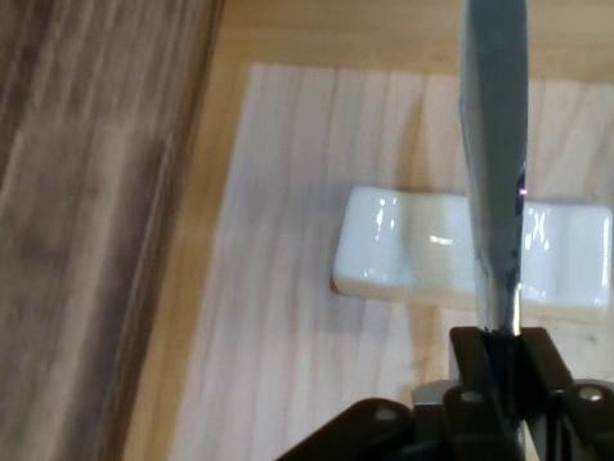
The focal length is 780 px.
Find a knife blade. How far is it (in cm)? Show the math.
Pixel: (493, 31)
Endpoints: (462, 131), (527, 131)
Apparent size = 527 - 462 = 65 px
Actual size ≈ 1.3 cm
Depth = focal length × actual size / apparent size = 780 × 1.3 / 65 = 15.6 cm
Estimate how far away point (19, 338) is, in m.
0.222
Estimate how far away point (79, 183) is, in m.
0.235
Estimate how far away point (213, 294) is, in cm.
33.6
